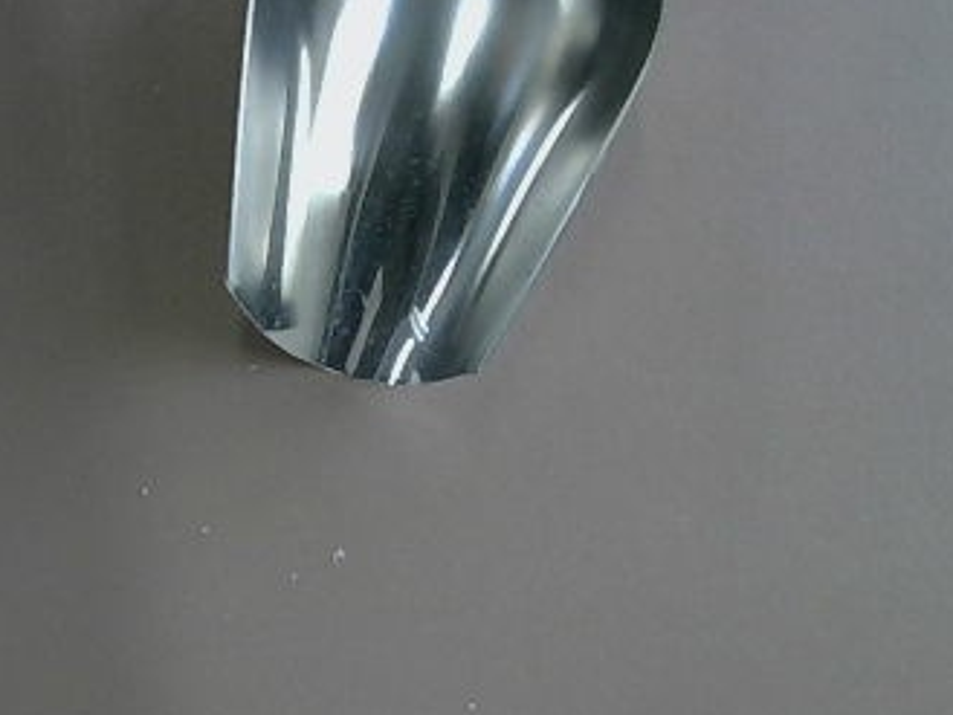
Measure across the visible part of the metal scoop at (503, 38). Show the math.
Physical span ≈ 9.6 cm
Edges: (247, 2), (646, 59)
Span in pixels = √((646 - 247)² + (59 - 2)²) = 403 px
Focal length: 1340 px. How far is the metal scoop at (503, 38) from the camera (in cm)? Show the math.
Depth = focal length × physical span / span in pixels = 1340 × 9.6 / 403 = 31.9 cm
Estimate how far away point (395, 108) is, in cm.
33.1
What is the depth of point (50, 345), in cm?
35.0
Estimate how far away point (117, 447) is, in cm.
35.1
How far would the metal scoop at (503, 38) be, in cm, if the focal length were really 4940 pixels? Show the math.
Depth = focal length × physical span / span in pixels = 4940 × 9.6 / 403 = 117.7 cm
